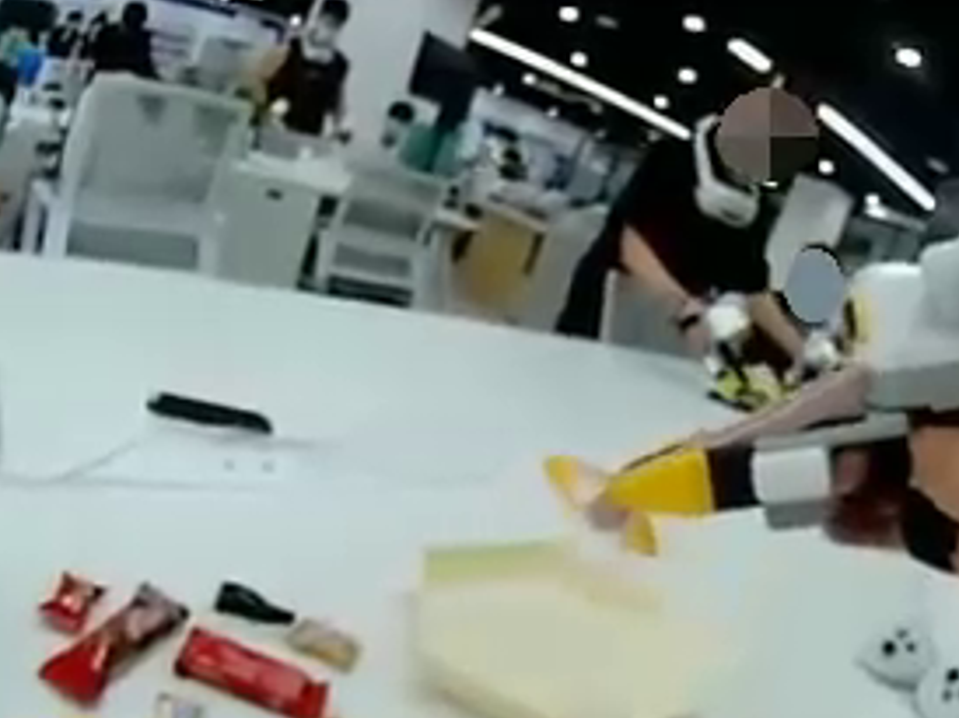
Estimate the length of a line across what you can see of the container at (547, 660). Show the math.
Actual span ≈ 20.1 cm
Edges: (415, 601), (701, 696)
Span in pixels = √((701 − 415)² + (696 − 601)²) = 301 px
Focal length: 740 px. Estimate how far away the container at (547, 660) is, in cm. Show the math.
Distance = focal length × actual span ÷ span in pixels = 740 × 20.1 ÷ 301 = 49.4 cm
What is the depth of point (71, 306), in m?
0.72
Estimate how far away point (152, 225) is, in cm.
170.5
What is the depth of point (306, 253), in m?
2.85
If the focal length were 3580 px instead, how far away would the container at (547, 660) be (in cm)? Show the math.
Distance = focal length × actual span ÷ span in pixels = 3580 × 20.1 ÷ 301 = 239.1 cm
